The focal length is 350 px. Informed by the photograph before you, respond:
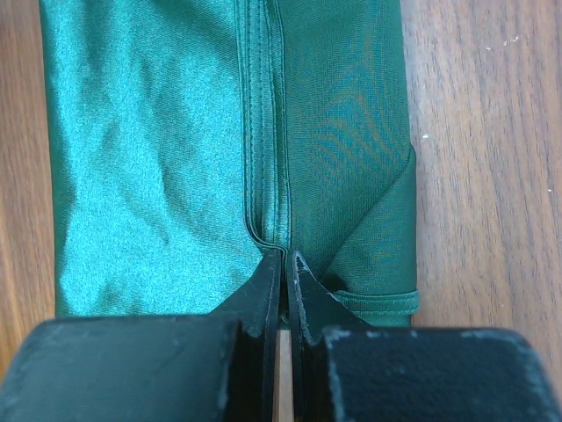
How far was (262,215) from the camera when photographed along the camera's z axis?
0.157 metres

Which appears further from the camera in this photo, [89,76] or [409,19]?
[89,76]

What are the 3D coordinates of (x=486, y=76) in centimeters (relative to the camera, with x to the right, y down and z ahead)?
(8.1, -5.7, 13.9)

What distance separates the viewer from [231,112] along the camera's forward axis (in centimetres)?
15.9

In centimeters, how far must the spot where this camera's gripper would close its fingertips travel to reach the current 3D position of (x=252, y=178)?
3.9

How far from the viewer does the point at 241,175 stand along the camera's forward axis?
0.159 m

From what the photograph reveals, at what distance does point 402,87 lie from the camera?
14.2 centimetres

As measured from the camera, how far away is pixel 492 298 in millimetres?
141

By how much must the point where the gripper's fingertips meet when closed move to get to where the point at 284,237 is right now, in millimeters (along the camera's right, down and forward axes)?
(0, -9, 2)

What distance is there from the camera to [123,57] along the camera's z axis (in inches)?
6.56

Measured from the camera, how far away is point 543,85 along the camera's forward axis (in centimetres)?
13.5

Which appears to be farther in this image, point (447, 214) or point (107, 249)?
point (107, 249)

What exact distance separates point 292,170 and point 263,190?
0.054 ft

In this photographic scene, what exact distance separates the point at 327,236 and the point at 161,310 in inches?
3.49

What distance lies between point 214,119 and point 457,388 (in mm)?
153

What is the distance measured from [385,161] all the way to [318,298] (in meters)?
0.076

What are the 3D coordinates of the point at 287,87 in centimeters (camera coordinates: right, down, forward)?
(0.0, -5.6, 15.0)

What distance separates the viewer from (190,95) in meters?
0.163

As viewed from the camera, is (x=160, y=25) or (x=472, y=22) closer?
(x=472, y=22)

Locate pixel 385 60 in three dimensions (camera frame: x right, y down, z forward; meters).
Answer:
(0.040, -0.064, 0.142)

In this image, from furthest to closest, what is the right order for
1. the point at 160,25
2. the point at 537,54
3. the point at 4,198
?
the point at 4,198
the point at 160,25
the point at 537,54

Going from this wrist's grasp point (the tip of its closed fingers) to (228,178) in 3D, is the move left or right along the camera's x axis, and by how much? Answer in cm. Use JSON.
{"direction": "left", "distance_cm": 2.6}

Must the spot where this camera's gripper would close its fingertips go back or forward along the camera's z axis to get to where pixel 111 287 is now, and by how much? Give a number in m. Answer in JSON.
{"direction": "forward", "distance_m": 0.020}

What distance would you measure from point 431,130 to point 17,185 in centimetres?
21.4

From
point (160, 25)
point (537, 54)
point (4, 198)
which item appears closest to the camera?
point (537, 54)

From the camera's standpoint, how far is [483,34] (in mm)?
139

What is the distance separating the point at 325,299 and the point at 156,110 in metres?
0.127
